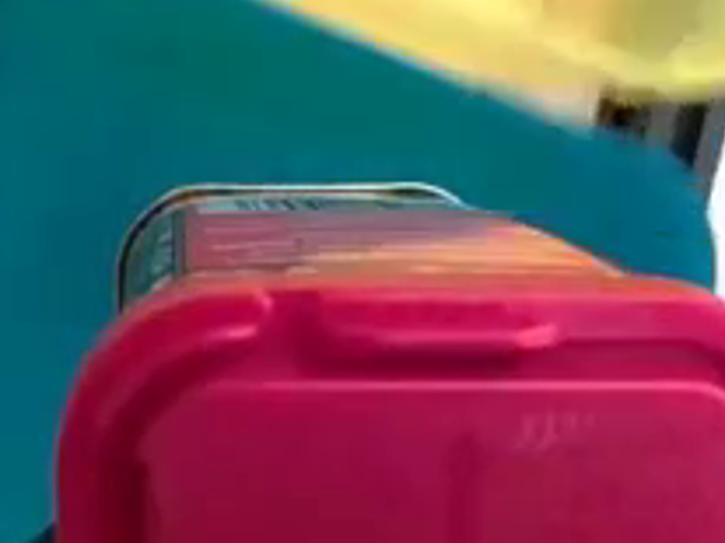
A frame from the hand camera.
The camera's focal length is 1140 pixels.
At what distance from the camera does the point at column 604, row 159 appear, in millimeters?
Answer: around 187 millimeters
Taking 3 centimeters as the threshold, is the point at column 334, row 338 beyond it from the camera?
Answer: yes
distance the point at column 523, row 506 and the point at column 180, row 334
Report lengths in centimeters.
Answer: around 2 centimeters
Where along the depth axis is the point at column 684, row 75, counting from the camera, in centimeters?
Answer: around 19 centimeters
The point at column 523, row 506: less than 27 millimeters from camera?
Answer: no
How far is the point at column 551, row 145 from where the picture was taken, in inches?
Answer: around 7 inches
